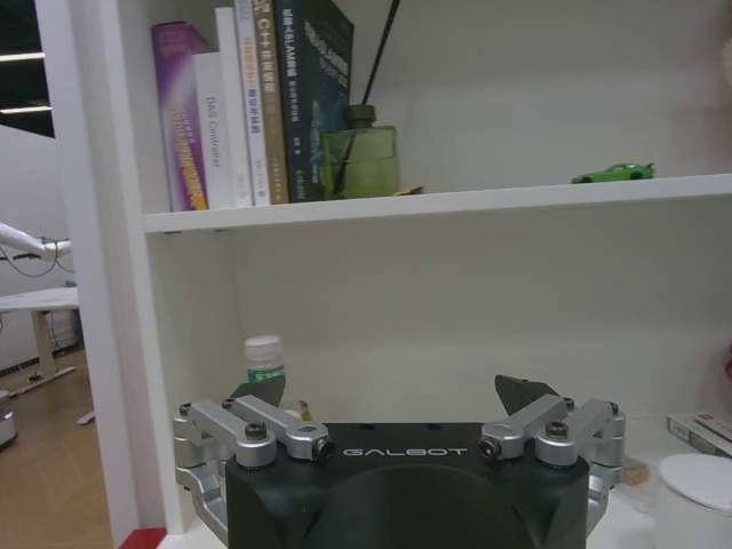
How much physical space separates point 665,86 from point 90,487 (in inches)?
96.37

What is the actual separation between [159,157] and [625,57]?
626 mm

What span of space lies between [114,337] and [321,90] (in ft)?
1.671

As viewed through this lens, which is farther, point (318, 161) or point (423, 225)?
point (423, 225)

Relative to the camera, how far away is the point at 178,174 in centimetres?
49.7

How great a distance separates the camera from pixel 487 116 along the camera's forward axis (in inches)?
25.24

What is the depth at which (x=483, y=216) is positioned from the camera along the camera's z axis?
65.6 cm

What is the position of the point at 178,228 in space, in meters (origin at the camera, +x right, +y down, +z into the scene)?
(-0.190, -0.053, 0.452)

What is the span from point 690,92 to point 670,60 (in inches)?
2.06

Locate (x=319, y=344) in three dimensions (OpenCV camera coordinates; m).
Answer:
(-0.074, 0.100, 0.698)

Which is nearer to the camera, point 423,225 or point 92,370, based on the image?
point 423,225

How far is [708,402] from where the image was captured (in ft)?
2.199

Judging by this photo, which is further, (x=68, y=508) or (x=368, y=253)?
(x=68, y=508)

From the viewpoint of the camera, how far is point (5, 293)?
3.666 metres

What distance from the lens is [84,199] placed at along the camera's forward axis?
69.3 cm

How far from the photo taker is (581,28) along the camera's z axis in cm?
61.8

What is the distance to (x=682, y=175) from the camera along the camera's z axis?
63.3 centimetres

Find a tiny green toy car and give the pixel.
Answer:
(614, 174)
